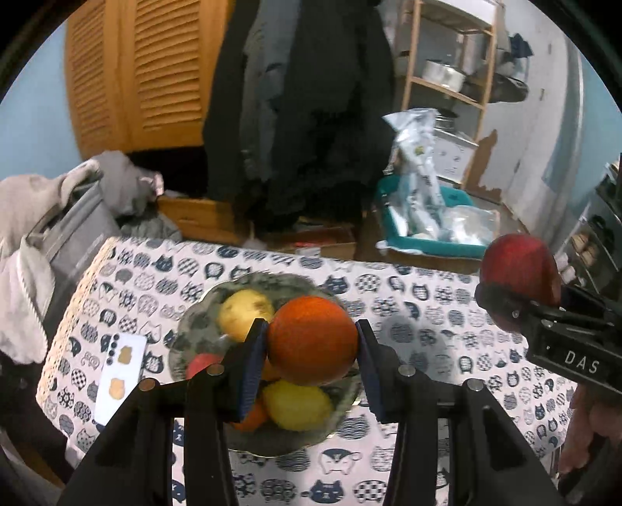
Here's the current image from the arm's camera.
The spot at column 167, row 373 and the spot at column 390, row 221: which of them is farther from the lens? The spot at column 390, row 221.
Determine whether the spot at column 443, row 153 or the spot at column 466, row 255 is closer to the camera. The spot at column 466, row 255, I think.
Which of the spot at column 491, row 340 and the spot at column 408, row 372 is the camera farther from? The spot at column 491, row 340 sits farther back.
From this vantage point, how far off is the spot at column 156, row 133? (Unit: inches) 21.9 inches or so.
